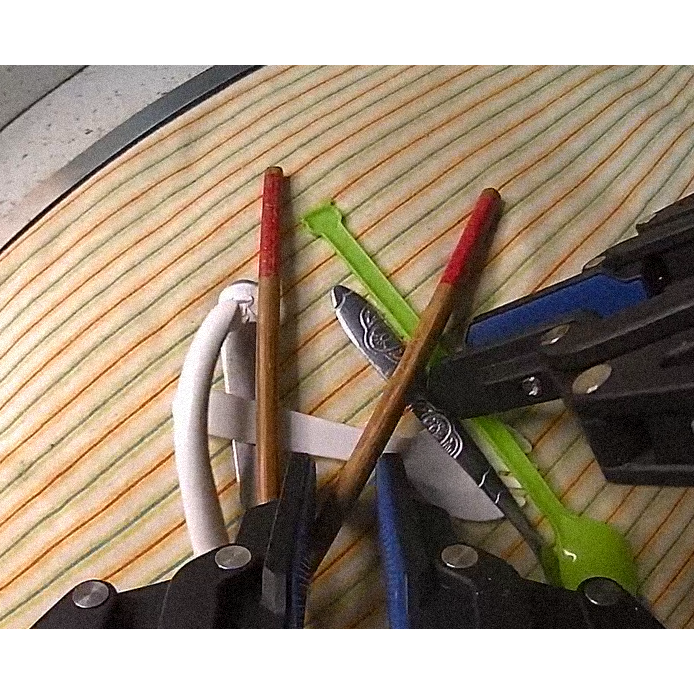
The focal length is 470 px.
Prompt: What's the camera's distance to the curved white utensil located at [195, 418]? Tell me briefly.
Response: Roughly 12.3 cm from the viewpoint.

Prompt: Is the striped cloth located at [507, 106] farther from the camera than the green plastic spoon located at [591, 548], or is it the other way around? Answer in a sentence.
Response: The farther one is the striped cloth.

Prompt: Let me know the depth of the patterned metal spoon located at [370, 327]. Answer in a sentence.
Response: That's 14.7 cm.

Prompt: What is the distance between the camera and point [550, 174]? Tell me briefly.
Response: Roughly 16.6 cm.

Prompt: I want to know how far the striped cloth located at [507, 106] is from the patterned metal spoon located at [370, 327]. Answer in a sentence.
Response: They're about 12.2 cm apart.

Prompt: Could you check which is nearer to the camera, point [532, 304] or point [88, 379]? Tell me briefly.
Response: Point [532, 304], I think.

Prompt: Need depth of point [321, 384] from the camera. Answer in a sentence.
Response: It's about 14.2 cm away.

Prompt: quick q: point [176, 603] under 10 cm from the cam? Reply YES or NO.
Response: YES

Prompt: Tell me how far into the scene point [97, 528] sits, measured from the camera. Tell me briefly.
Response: Estimated at 12.7 cm.

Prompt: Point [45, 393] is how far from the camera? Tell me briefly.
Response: Roughly 14.0 cm.

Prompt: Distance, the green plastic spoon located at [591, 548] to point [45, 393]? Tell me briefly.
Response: Somewhere around 18.5 cm.

